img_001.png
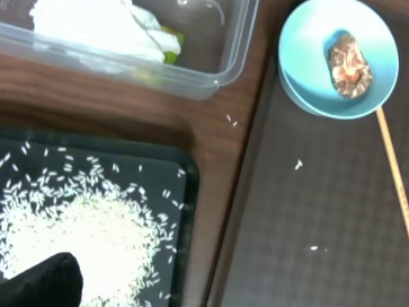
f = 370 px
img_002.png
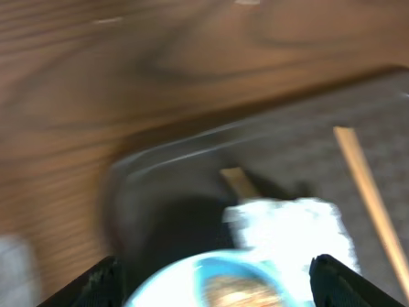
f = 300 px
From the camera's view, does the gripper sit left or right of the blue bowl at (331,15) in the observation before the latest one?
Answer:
left
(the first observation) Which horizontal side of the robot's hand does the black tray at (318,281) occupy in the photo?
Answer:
right
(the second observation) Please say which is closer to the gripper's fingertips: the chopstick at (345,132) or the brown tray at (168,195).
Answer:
the brown tray
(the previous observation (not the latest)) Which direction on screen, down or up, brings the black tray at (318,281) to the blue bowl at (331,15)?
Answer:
up
